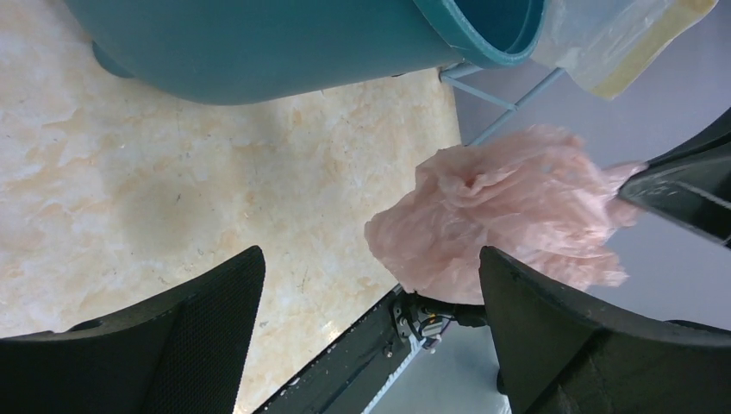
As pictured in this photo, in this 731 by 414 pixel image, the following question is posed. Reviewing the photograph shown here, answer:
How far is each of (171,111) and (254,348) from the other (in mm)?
242

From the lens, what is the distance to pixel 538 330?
9.5 centimetres

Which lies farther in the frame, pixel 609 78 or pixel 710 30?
pixel 710 30

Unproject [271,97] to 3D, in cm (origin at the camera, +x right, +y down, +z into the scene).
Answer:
(-7.3, -8.0, 27.3)

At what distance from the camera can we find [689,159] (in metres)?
0.237

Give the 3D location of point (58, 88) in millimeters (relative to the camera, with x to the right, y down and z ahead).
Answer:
(-221, -83, 259)

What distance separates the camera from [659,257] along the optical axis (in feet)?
2.272

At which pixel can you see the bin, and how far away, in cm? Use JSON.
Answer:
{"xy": [259, 52], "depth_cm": 19.6}

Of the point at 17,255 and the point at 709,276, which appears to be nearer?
the point at 17,255

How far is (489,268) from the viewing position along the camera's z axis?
13.6 centimetres

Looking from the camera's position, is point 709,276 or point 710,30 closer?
point 710,30

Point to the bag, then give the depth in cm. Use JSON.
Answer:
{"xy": [509, 207], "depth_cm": 22.6}

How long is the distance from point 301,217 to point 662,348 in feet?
1.312

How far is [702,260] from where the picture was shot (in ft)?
2.160

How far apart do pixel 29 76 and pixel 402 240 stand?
0.273 meters

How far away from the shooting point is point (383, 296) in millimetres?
558

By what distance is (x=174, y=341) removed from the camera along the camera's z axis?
0.081 meters

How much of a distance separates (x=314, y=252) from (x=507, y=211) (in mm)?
276

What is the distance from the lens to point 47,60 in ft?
0.836
